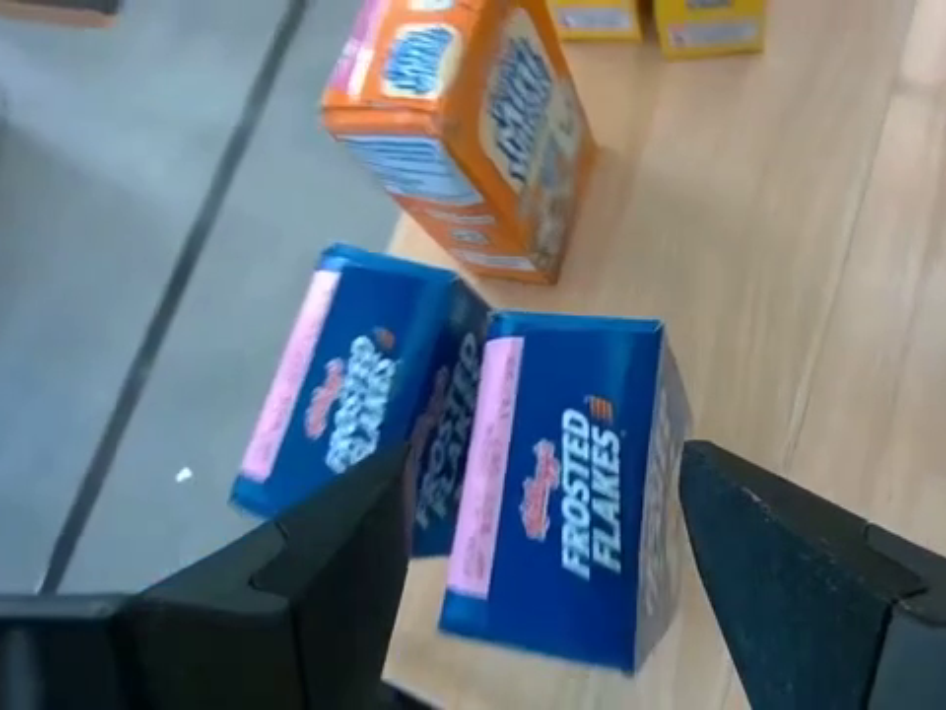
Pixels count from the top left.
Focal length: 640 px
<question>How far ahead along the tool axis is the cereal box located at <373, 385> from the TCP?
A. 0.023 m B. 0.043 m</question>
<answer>B. 0.043 m</answer>
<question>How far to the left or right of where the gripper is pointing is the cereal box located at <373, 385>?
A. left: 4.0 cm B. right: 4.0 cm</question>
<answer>A. left: 4.0 cm</answer>
